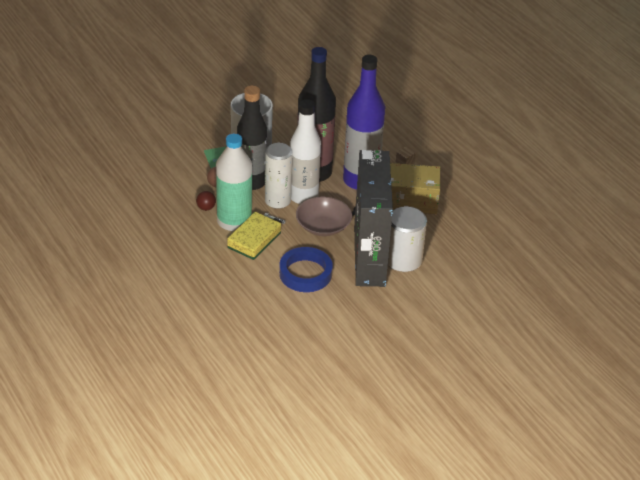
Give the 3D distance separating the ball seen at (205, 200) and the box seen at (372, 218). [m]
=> Approximately 0.40 m.
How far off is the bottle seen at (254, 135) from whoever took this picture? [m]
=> Approximately 2.93 m.
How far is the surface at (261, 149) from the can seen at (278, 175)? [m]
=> Approximately 0.08 m.
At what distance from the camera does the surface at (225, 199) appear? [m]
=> Approximately 2.88 m.
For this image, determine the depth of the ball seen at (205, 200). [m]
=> Approximately 2.94 m.
